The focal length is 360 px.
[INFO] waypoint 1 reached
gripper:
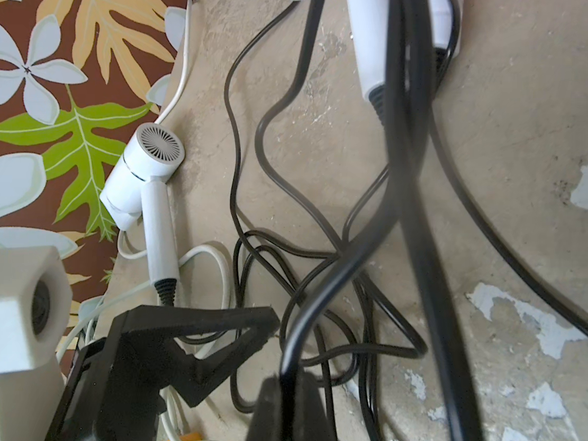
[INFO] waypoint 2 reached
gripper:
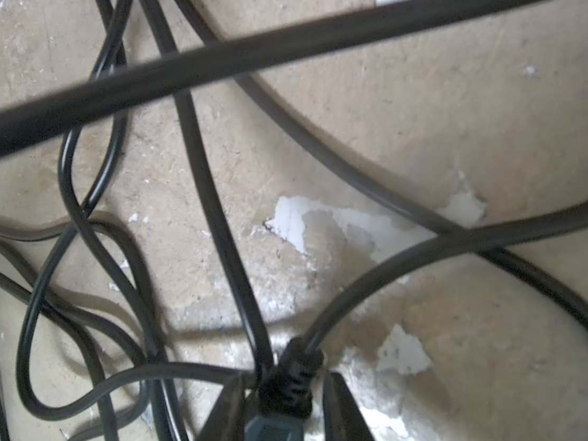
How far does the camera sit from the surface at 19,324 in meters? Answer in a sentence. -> In camera coordinates, the surface at 19,324 has a depth of 0.193 m.
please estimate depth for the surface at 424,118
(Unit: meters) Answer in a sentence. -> From where the picture was taken, the surface at 424,118 is about 0.097 m away.
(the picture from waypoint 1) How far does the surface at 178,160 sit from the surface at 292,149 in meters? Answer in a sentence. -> Measured point to point, the surface at 292,149 and the surface at 178,160 are 0.202 m apart.
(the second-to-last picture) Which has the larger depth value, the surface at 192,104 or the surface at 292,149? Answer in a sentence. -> Looking at the surface at 192,104 and the surface at 292,149, the one further back is the surface at 192,104.
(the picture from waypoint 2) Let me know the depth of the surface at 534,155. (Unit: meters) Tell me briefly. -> The surface at 534,155 is at a depth of 0.088 m.
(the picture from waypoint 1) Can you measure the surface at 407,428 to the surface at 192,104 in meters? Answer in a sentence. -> The direct distance between the surface at 407,428 and the surface at 192,104 works out to 0.435 m.
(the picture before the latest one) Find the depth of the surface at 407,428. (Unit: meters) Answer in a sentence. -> Judging by eye, the surface at 407,428 is 0.224 m from the camera.
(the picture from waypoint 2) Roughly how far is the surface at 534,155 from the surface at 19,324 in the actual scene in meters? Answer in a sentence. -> The vector from the surface at 534,155 to the surface at 19,324 has a length of 0.243 m.
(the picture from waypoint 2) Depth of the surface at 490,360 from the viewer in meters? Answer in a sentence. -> The z-distance from the camera to the surface at 490,360 is 0.099 m.
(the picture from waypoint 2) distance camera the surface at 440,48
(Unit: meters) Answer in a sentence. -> Measured from the camera, the surface at 440,48 is 0.093 m away.
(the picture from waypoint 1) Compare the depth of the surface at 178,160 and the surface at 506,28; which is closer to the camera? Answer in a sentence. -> For the surface at 178,160 versus the surface at 506,28, closer to the camera is the surface at 506,28.
